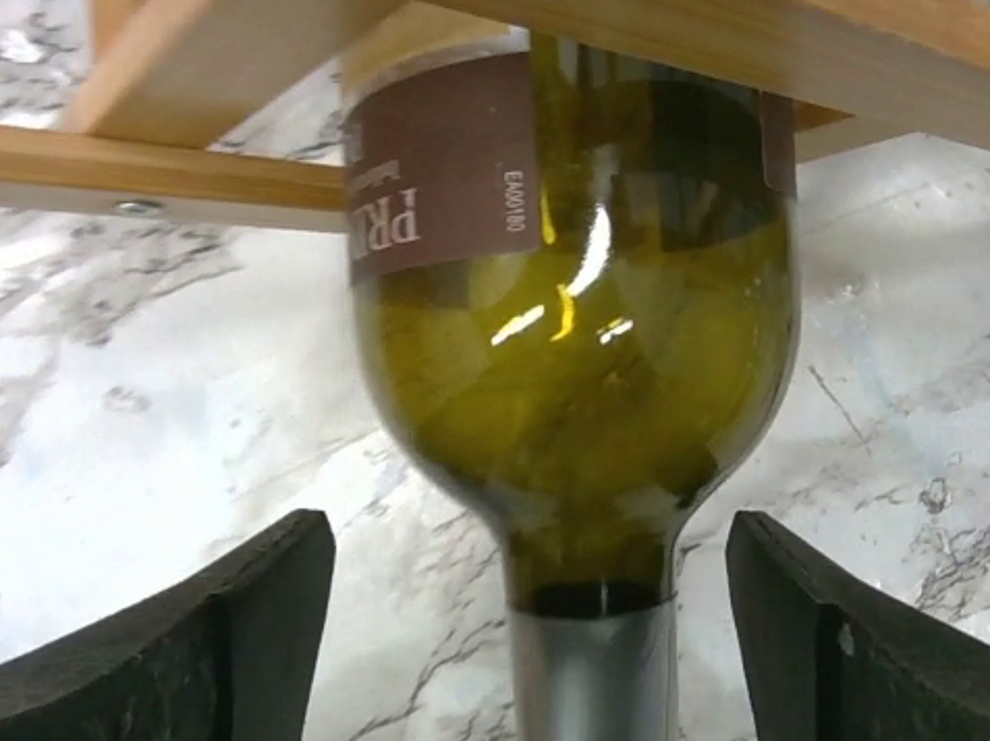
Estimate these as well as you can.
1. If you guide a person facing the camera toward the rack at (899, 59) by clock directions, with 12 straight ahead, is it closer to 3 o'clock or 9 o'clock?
9 o'clock
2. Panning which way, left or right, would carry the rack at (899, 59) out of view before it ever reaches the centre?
left
